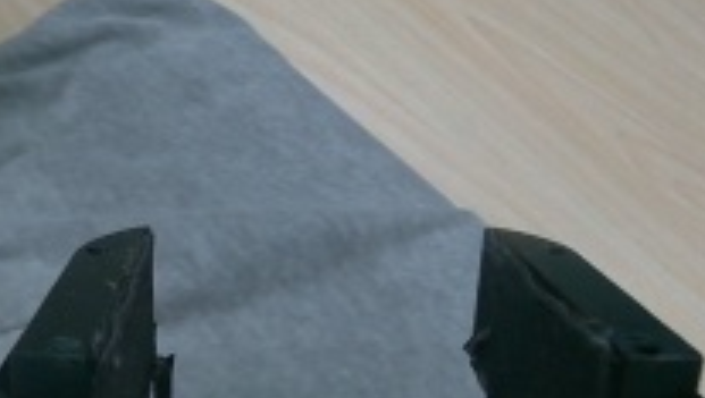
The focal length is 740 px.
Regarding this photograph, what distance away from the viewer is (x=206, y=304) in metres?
0.195

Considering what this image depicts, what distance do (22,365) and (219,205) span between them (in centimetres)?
15.4

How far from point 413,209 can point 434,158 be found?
48 millimetres

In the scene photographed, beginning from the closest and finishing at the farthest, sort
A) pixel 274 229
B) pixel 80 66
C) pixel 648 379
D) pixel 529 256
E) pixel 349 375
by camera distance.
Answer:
pixel 648 379
pixel 529 256
pixel 349 375
pixel 274 229
pixel 80 66

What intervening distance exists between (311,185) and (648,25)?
179mm

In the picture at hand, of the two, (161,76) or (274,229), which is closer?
(274,229)

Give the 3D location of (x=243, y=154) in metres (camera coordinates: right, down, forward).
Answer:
(-0.035, -0.014, 0.232)

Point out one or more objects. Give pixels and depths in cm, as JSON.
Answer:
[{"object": "garment", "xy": [45, 151], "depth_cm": 22.2}]

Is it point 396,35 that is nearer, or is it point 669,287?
point 669,287

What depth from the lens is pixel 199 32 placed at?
0.259 meters

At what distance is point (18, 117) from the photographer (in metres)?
0.227

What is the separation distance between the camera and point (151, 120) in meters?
0.236

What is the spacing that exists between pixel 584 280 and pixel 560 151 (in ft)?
0.655

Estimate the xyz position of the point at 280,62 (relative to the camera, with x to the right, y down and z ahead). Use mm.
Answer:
(-25, -47, 257)

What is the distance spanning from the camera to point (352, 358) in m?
0.193

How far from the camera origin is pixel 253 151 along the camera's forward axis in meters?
0.233

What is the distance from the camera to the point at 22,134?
0.224 metres

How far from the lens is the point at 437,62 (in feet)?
0.967
